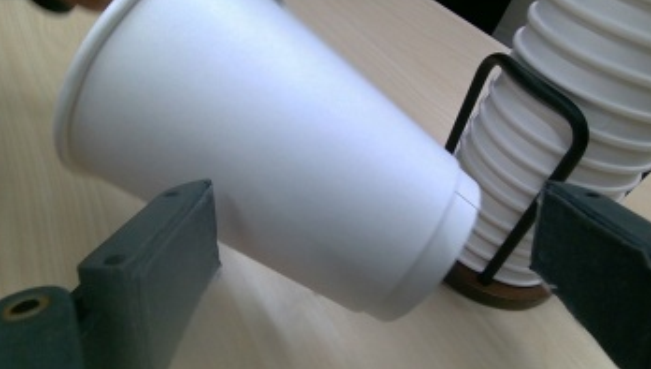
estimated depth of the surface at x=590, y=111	0.16m
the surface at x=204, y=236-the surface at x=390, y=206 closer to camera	The surface at x=204, y=236
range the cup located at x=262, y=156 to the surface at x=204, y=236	0.03m
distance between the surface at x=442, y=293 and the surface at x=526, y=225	0.07m
